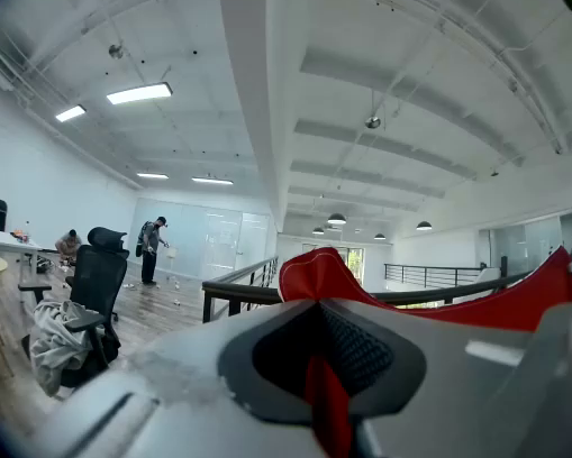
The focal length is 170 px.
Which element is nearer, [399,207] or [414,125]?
[414,125]

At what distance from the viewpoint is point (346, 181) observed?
4.791 m

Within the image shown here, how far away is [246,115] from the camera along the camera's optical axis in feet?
3.707

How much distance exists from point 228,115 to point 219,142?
1.122 m

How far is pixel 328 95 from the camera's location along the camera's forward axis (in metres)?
2.301

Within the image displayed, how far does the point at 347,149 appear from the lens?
11.773 feet

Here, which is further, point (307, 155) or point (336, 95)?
point (307, 155)

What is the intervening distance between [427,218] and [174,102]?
27.272ft

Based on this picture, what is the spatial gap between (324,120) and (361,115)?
2.432 ft

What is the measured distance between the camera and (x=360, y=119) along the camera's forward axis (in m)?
2.658

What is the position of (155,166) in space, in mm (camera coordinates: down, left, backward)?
(-2127, 4790, -5285)

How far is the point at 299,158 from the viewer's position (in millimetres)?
4395

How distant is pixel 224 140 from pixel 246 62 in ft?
12.575

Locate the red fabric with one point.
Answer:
(327, 393)

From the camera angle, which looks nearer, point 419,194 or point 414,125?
point 414,125

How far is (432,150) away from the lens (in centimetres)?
285.7

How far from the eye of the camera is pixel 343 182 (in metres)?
4.896

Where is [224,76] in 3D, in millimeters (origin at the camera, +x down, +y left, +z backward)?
(-2455, 1113, -2148)
